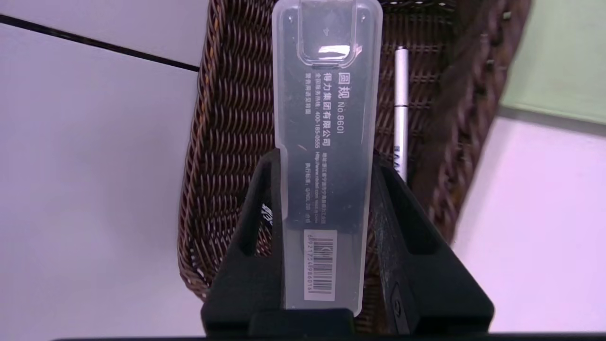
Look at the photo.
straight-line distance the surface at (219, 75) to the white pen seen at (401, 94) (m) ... 0.146
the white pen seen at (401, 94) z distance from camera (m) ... 0.245
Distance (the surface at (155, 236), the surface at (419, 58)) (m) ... 0.261
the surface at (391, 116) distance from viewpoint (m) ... 0.256
